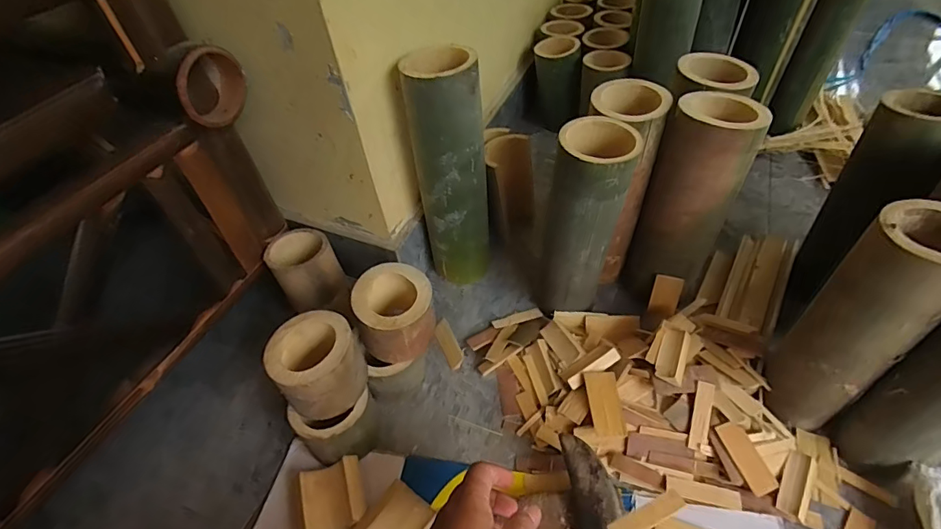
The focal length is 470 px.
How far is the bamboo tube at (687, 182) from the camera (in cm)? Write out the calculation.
Edges: (732, 94), (637, 297)
Physical size ≈ 28.2 cm
Size in the image = √((732 - 637)² + (297 - 94)²) = 224 px
Distance = focal length · physical size / size in the image = 470 · 28.2 / 224 = 59.2 cm
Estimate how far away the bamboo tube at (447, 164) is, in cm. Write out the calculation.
Edges: (433, 44), (474, 281)
Physical size ≈ 32.7 cm
Size in the image = √((474 - 433)² + (281 - 44)²) = 241 px
Distance = focal length · physical size / size in the image = 470 · 32.7 / 241 = 63.8 cm
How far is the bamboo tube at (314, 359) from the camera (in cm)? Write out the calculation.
Edges: (285, 321), (350, 409)
Physical size ≈ 11.9 cm
Size in the image = √((350 - 285)² + (409 - 321)²) = 109 px
Distance = focal length · physical size / size in the image = 470 · 11.9 / 109 = 51.3 cm
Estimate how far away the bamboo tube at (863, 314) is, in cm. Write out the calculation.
Edges: (940, 202), (775, 415)
Physical size ≈ 26.2 cm
Size in the image = √((940 - 775)² + (415 - 202)²) = 269 px
Distance = focal length · physical size / size in the image = 470 · 26.2 / 269 = 45.8 cm
